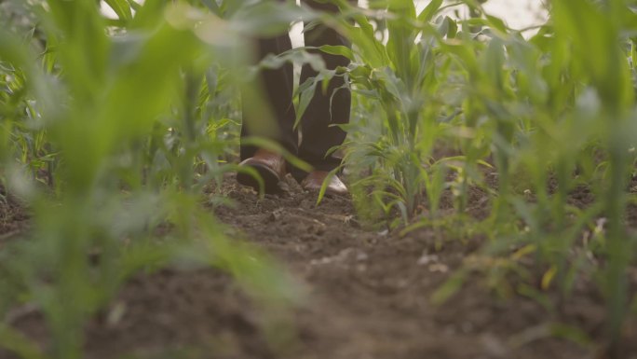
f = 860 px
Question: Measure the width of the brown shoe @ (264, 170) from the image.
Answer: 0.11 meters

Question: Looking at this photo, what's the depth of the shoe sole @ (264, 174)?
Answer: 2.19 meters

